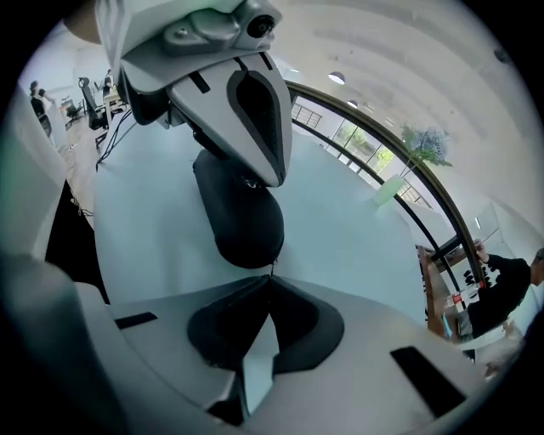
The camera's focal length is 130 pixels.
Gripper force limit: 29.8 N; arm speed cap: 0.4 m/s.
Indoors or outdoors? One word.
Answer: Indoors
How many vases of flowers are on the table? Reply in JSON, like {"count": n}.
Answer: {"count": 1}
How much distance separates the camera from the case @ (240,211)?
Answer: 3.8 inches
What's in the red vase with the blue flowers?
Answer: The vase is pale green, not red; it holds the blue flowers.
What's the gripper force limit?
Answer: 29.8 N
